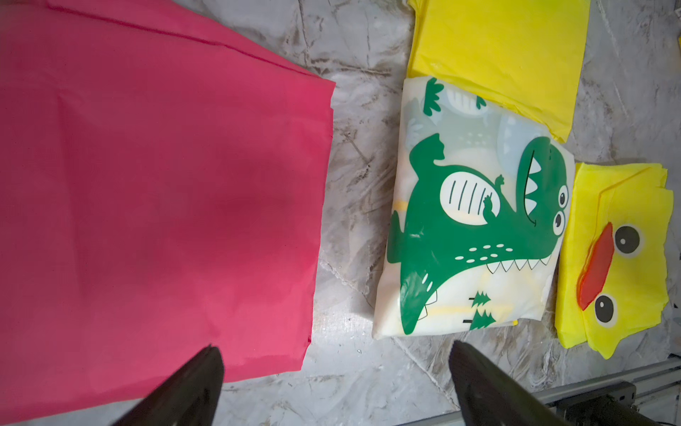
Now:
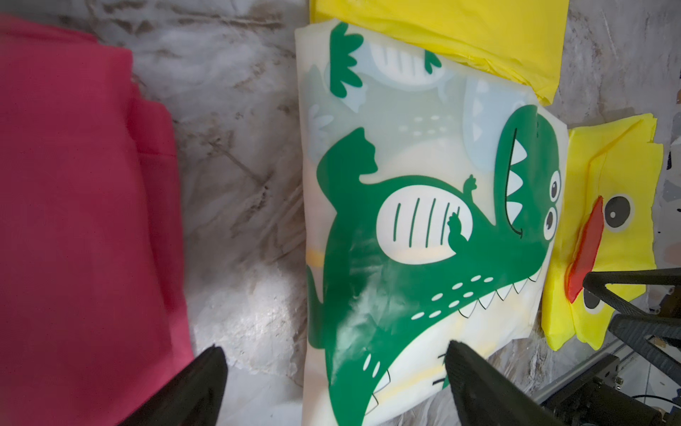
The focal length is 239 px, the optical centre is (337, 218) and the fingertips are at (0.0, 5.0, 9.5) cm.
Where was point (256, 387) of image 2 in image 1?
[344, 294]
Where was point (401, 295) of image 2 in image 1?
[450, 240]
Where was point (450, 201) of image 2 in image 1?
[486, 187]
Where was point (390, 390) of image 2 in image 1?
[436, 308]
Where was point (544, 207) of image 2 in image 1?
[553, 209]
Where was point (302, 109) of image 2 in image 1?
[403, 120]
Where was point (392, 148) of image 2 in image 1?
[453, 148]
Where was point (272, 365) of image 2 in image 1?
[355, 282]
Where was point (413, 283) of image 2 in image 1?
[458, 235]
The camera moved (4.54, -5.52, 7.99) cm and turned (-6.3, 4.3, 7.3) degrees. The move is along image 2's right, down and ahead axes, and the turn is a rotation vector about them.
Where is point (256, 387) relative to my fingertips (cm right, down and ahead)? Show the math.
Same point in image 1: (344, 294)
Lens distortion: small
Corrected for the turn = (344, 294) rotated by (6.3, -4.3, -7.3) degrees = (334, 266)
Parallax in y = 266 - 387 = -121 px
Pixels from centre = 266 - 218 = 48 px
Depth = (focal length * move down - pixels from centre * move ahead) / parallax = (239 * (-5.52) - 48 * 7.99) / (-121) = (-1319.28 - 383.52) / (-121) = -1702.8 / (-121) = 14.1 cm
Right of the camera ~ -4.7 cm
Down from the camera ~ 9.3 cm
Offset = (right, down, depth) - fingertips = (-4.7, 9.3, 14.1) - (0.0, 5.0, 9.5) = (-4.7, 4.3, 4.6) cm
Between the fingers? no
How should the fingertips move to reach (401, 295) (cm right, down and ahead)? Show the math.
Same point in image 1: (450, 240)
Lens distortion: small
Corrected for the turn = (450, 240) rotated by (6.3, -4.3, -7.3) degrees = (429, 201)
Parallax in y = 201 - 295 = -94 px
Pixels from centre = 201 - 218 = -17 px
Depth = (focal length * move down - pixels from centre * move ahead) / parallax = (239 * (-5.52) - (-17) * 7.99) / (-94) = (-1319.28 - (-135.83)) / (-94) = -1183.45 / (-94) = 12.6 cm
Right of the camera ~ 3.4 cm
Down from the camera ~ 3.8 cm
Offset = (right, down, depth) - fingertips = (3.4, 3.8, 12.6) - (0.0, 5.0, 9.5) = (3.4, -1.2, 3.1) cm
Between the fingers? no
